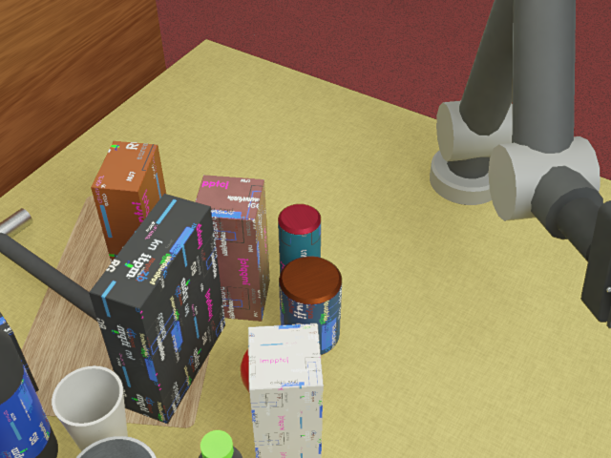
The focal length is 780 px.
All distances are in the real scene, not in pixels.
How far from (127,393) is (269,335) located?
0.750 ft

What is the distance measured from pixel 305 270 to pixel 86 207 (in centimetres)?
40.7

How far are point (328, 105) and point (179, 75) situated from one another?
280 millimetres

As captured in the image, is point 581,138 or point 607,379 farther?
point 607,379

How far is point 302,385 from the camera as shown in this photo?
708 mm

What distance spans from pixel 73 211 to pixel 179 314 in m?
0.384

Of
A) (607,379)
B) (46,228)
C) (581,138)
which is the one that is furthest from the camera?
(46,228)

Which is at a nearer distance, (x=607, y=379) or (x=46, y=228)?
(x=607, y=379)

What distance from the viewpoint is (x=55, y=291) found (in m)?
1.018

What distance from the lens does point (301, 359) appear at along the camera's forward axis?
72.8 centimetres

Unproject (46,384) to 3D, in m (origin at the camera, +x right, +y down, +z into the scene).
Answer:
(-0.311, 0.186, 0.933)

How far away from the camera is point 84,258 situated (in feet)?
3.534

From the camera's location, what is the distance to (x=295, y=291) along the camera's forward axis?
0.892 meters

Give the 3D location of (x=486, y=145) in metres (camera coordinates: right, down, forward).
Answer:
(0.250, -0.116, 1.083)

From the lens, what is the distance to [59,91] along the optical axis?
1.365 meters

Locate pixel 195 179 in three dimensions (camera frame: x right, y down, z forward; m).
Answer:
(-0.169, -0.075, 1.192)

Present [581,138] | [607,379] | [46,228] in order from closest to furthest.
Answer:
[581,138] → [607,379] → [46,228]

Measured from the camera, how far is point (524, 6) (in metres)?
0.818

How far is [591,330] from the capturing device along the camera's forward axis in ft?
3.246

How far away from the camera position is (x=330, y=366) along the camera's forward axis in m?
0.951

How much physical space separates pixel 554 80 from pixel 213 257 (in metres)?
0.415

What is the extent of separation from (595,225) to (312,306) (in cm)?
32.1
